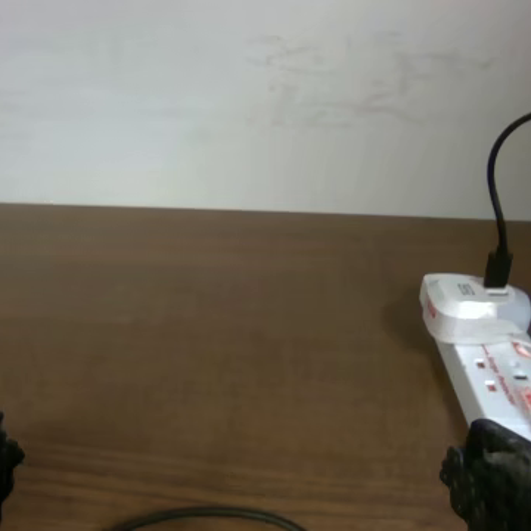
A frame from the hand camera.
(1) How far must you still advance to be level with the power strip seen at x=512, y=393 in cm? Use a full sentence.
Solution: The along-axis distance from the fingertips to the power strip seen at x=512, y=393 works out to 17.5 cm.
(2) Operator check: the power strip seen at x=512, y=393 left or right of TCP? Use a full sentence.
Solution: With the gripper as reference, the power strip seen at x=512, y=393 sits to the right.
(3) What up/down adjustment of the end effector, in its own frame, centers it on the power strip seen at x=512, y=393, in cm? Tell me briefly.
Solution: It's 13.3 cm down in the gripper's frame.
